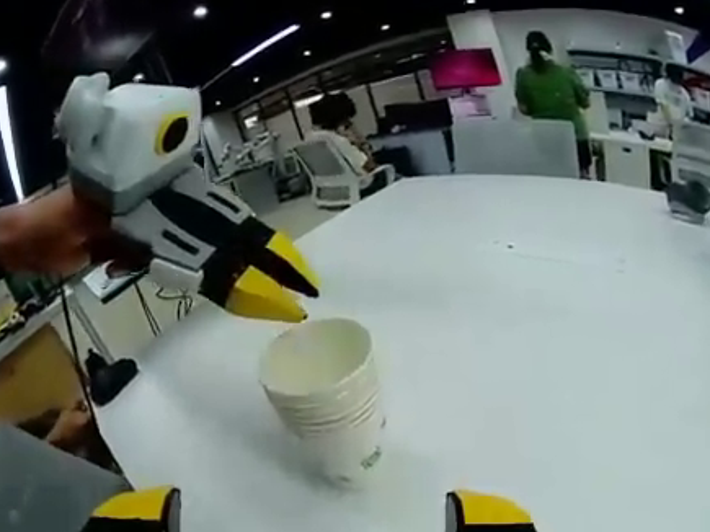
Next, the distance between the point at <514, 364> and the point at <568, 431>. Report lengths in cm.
9.8 cm

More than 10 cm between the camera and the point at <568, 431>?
yes

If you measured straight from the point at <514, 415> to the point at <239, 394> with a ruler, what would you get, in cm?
30.0 cm

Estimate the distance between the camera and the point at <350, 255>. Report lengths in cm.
68.0 cm

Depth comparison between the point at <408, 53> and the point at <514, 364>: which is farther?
the point at <408, 53>

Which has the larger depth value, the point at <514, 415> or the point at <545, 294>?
the point at <545, 294>

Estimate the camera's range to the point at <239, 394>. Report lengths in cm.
36.3 cm

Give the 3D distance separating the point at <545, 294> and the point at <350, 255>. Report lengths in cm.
38.3 cm

